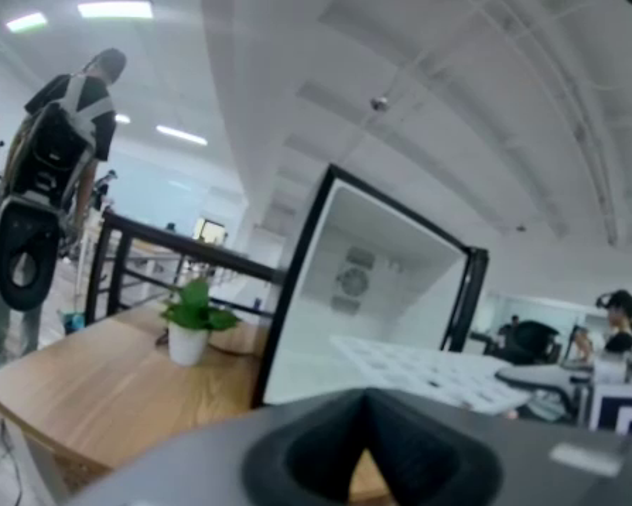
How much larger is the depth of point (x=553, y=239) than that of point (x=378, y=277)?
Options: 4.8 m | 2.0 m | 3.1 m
2.0 m

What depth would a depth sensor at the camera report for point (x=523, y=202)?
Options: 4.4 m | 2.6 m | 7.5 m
2.6 m

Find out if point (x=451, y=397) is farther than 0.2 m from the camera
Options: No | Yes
No

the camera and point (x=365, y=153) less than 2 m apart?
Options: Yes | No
No

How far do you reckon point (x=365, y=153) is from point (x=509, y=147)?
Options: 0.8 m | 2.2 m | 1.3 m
2.2 m

